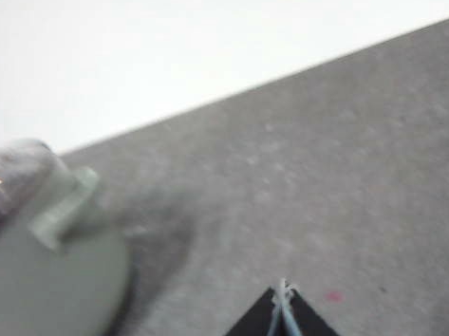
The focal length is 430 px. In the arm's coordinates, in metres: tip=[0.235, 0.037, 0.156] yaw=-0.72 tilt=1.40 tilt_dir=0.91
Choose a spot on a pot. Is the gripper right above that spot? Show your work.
Pot: pixel (40, 273)
Going straight down, the gripper lands: below the image
Gap right in the image ≈ -0.199 m
Gap up in the image ≈ 0.138 m
Image right, in the arm's axes = (cos(yaw), sin(yaw)) = (cos(-0.72), sin(-0.72)) = (0.752, -0.659)
Image up, in the arm's axes = (-sin(yaw), cos(yaw)) = (0.659, 0.752)
Move = gap right × image right + gap up × image up = -0.199 × (0.752, -0.659) + 0.138 × (0.659, 0.752) = (-0.059, 0.235) m
New position = tip + move = (0.235, 0.037) + (-0.059, 0.235) = (0.176, 0.272) m
Distance to move = √((-0.059)² + 0.235²) = 0.242 m
Lined up (within 0.02 m)? 0.242 ≥ 0.02, so no
